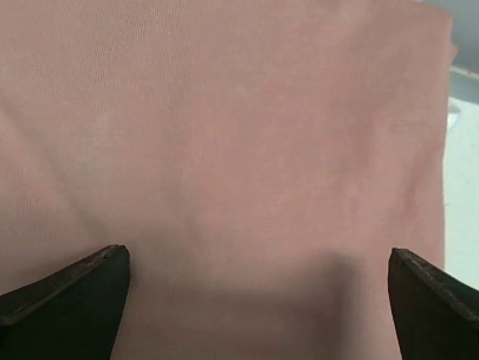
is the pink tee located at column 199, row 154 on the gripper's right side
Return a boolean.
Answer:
False
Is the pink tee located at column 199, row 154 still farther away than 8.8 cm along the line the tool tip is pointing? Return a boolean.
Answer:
False
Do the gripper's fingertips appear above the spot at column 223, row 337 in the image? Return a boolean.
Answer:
True
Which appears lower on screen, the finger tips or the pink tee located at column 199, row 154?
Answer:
The finger tips
